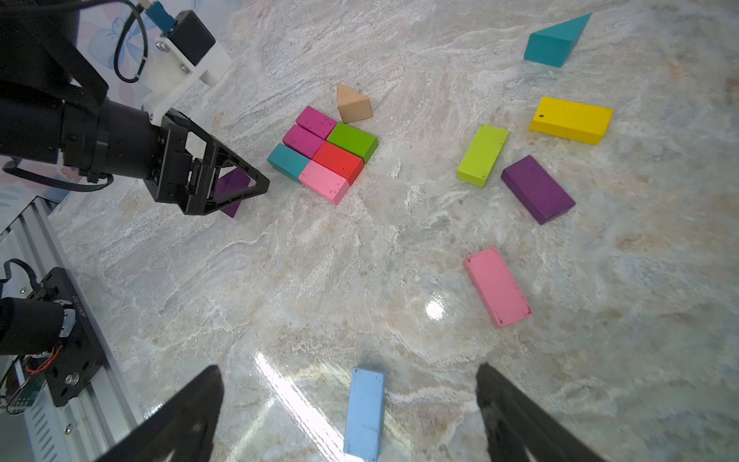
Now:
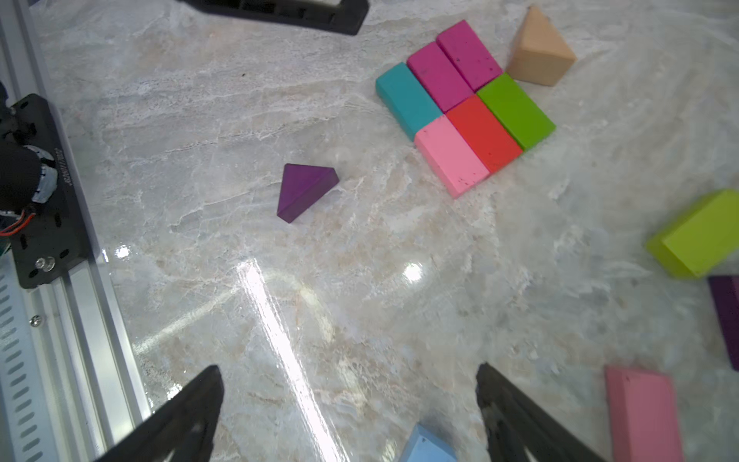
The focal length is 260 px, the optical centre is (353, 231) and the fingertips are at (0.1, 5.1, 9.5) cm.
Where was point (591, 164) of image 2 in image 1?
[409, 147]
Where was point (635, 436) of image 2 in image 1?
[488, 295]
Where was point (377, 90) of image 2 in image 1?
[271, 164]
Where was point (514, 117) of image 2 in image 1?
[351, 143]
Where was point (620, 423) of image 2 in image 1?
[481, 293]
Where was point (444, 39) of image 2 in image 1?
[299, 120]
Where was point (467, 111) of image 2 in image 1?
[324, 152]
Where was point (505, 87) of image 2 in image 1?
[342, 130]
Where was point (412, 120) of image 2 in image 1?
[294, 171]
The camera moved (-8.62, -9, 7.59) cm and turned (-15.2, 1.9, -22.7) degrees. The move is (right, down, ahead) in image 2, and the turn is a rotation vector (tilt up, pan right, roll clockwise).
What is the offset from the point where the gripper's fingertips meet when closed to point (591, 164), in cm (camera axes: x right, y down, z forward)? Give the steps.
Same point in image 1: (409, 147)
Lens distortion: small
With the camera's turn undone = (409, 147) rotated by (15.2, -1.9, 22.7) degrees = (452, 96)
Disparity in x = 452 - 591 = -139 px
Pixels from centre = 452 - 353 = 99 px
Depth = (focal length × move right - pixels from centre × move ahead) / disparity = (260 × (-8.62) - 99 × 7.59) / (-139) = (-2241.2 - 751.41) / (-139) = -2992.61 / (-139) = 21.5 cm
Right of the camera ≈ 19.8 cm
Down from the camera ≈ -5.2 cm
From the fingertips = (right, down, depth) - fingertips = (19.8, -5.2, 21.5) - (0.1, 5.1, 9.5) = (19.7, -10.3, 12.0) cm
Would closing now pinch that exact spot? no
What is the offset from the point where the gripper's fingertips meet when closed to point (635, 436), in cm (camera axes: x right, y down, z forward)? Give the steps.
Same point in image 1: (488, 295)
Lens distortion: small
With the camera's turn undone = (488, 295) rotated by (15.2, -1.9, 22.7) degrees = (451, 268)
Disparity in x = 451 - 635 = -184 px
Pixels from centre = 451 - 353 = 98 px
Depth = (focal length × move right - pixels from centre × move ahead) / disparity = (260 × (-8.62) - 98 × 7.59) / (-184) = (-2241.2 - 743.82) / (-184) = -2985.02 / (-184) = 16.2 cm
Right of the camera ≈ 17.7 cm
Down from the camera ≈ 11.9 cm
From the fingertips = (right, down, depth) - fingertips = (17.7, 11.9, 16.2) - (0.1, 5.1, 9.5) = (17.6, 6.8, 6.7) cm
Would closing now pinch that exact spot? no
